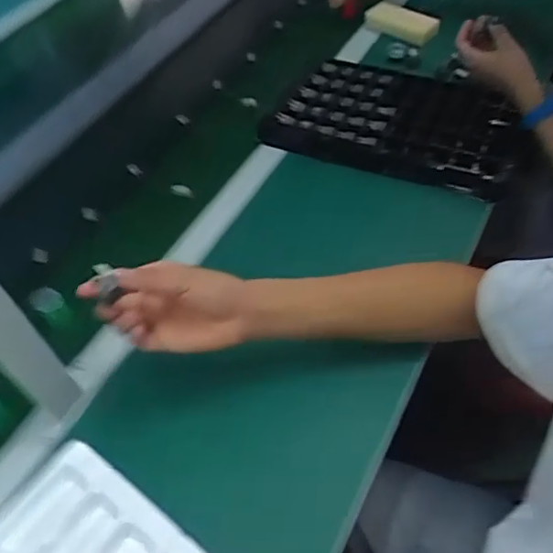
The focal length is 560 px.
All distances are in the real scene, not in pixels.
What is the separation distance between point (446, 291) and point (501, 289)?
6.0 cm

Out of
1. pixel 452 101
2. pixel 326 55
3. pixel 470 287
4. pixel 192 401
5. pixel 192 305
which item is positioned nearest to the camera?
pixel 192 305

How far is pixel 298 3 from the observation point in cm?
102.6

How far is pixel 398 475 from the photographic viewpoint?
26.71 inches

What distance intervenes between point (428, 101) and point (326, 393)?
45.9 cm

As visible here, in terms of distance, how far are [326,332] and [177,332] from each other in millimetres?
142

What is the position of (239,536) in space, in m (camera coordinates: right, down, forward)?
(-0.040, 0.279, 0.597)

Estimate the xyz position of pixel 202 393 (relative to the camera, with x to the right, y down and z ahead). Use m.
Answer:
(-0.078, 0.124, 0.593)

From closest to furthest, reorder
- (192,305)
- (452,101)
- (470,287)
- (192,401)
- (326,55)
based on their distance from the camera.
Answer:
(192,305)
(470,287)
(192,401)
(452,101)
(326,55)

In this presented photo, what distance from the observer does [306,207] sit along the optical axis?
756 mm

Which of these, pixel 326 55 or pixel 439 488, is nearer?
pixel 439 488

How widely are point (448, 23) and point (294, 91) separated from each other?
27.0cm

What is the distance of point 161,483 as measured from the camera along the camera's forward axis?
1.946ft

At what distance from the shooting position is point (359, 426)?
61.4cm

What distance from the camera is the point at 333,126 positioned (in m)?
0.789

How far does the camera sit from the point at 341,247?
2.456 ft

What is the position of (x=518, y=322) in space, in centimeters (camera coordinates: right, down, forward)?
(20.6, 3.9, 47.3)

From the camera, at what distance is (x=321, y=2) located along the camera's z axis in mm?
993

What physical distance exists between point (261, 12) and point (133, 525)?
1.050 m

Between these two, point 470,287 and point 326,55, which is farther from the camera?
point 326,55

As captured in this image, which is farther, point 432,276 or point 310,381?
point 310,381

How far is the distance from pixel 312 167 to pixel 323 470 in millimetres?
396

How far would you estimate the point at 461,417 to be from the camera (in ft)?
2.554
